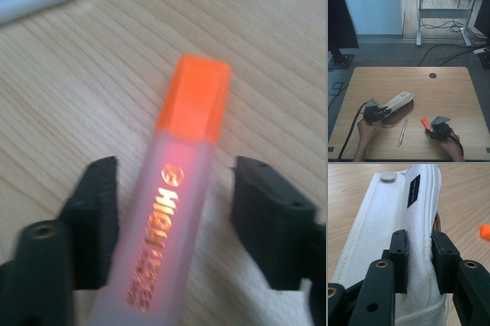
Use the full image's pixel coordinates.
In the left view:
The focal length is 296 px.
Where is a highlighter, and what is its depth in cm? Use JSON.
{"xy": [171, 217], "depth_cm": 9.5}
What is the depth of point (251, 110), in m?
0.130
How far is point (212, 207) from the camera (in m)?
0.111
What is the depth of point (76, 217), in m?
0.069
